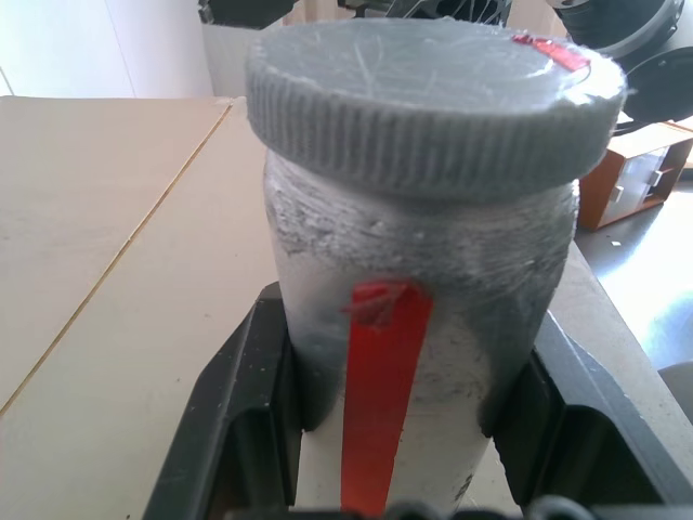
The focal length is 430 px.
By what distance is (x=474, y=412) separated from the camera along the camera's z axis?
0.221 feet

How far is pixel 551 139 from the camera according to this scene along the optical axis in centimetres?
4.9

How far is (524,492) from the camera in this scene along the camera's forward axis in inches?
2.71

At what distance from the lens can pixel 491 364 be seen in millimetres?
62

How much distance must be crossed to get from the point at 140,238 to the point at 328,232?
0.360m

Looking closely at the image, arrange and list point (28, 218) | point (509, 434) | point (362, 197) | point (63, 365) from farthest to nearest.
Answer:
1. point (28, 218)
2. point (63, 365)
3. point (509, 434)
4. point (362, 197)

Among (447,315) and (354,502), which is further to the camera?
(354,502)

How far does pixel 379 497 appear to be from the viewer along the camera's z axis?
79mm

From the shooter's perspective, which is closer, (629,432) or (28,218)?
(629,432)

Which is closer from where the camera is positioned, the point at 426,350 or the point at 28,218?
the point at 426,350

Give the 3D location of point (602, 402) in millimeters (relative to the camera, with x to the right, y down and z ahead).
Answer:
(37, 20, 61)

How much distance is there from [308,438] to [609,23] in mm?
300

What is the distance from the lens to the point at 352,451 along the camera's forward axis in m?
0.071

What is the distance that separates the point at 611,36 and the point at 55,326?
40.8 centimetres

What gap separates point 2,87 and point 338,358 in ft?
2.976

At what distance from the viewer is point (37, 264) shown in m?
0.341

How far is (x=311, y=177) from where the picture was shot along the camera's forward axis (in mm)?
54

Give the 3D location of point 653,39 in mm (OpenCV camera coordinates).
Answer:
(184, -135, 254)

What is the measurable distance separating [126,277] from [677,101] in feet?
1.335

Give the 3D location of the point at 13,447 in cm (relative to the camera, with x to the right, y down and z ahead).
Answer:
(-17.6, 9.8, 22.2)

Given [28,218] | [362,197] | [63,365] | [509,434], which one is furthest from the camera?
[28,218]

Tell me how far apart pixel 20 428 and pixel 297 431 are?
0.788 ft

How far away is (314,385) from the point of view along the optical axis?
0.228ft
